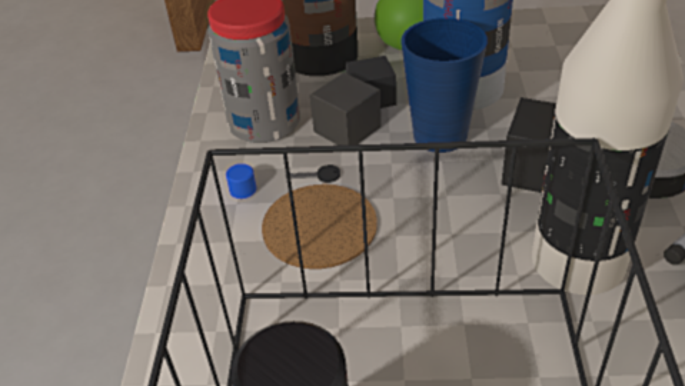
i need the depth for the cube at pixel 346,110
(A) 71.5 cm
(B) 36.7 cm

(A)

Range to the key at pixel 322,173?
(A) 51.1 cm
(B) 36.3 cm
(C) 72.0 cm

(C)

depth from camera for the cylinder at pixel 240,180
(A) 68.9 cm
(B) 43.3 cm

(A)

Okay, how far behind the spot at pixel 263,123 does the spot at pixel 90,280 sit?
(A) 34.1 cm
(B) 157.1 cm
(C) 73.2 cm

(C)

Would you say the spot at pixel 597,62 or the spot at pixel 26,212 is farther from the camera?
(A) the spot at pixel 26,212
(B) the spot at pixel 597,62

(A)

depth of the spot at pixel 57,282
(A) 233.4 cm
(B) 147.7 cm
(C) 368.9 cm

(B)

